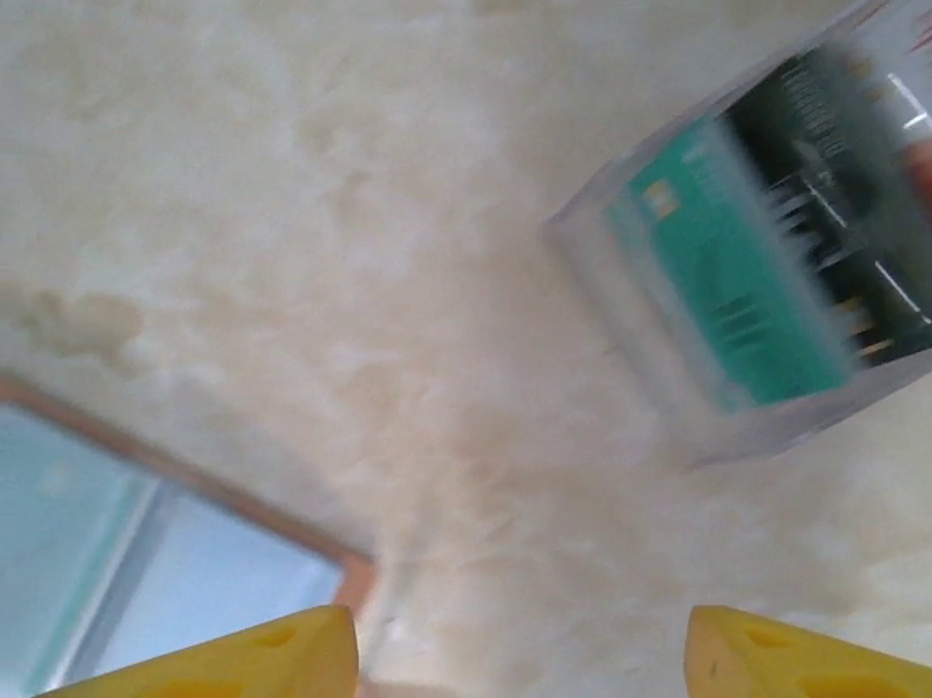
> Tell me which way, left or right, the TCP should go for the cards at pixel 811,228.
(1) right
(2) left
1
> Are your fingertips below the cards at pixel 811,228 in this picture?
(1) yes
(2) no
1
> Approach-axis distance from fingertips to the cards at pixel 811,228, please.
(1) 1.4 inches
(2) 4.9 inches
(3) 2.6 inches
2
